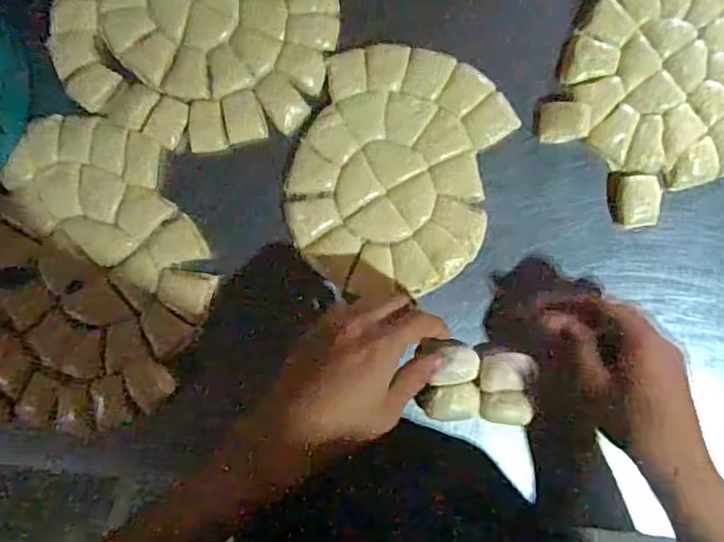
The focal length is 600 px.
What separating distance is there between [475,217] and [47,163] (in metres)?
0.368

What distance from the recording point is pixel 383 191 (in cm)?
50.0

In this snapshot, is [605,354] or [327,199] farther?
[327,199]

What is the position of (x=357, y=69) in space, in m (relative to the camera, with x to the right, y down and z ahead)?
(-0.004, -0.175, 0.503)

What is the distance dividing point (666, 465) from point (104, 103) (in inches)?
20.12

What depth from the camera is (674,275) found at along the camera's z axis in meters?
0.516

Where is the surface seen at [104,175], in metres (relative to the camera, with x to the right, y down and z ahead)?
(-0.223, -0.084, 0.507)

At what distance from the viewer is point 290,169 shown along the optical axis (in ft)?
1.655

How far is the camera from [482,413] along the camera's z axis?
0.495 m

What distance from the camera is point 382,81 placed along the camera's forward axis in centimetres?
50.3

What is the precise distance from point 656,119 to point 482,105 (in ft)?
0.464

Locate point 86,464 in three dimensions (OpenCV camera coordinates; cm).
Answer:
(-22.4, 15.5, 49.5)

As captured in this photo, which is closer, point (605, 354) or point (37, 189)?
point (605, 354)

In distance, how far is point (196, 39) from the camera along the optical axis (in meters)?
0.504

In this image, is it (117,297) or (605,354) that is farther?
(117,297)

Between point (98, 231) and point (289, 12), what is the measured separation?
0.820 feet

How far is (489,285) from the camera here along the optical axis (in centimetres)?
50.4

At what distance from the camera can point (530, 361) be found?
0.492 m

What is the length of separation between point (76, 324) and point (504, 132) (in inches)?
15.63

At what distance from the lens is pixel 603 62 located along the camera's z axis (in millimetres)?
492

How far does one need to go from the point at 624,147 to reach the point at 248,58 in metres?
0.326
